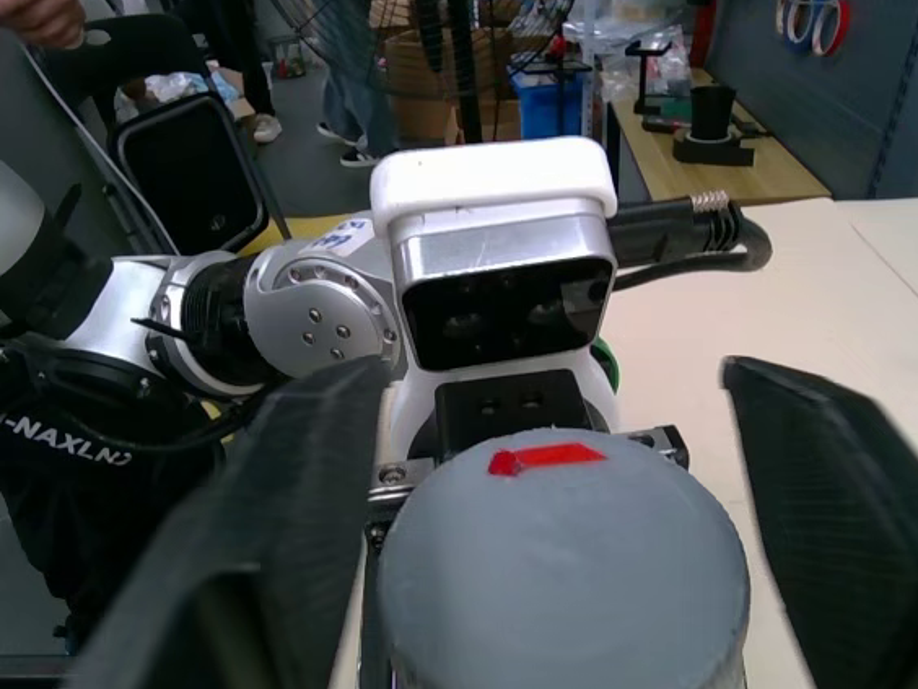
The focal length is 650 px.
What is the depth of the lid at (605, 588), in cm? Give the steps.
Real size ≈ 4.6 cm
Edges: (378, 588), (749, 588)
Size in the image = 749 − 378 = 371 px
Depth = focal length × real size ÷ size in the image = 650 × 4.6 ÷ 371 = 8.1 cm
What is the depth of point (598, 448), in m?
0.094
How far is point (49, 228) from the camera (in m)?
0.260
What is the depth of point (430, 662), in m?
0.072
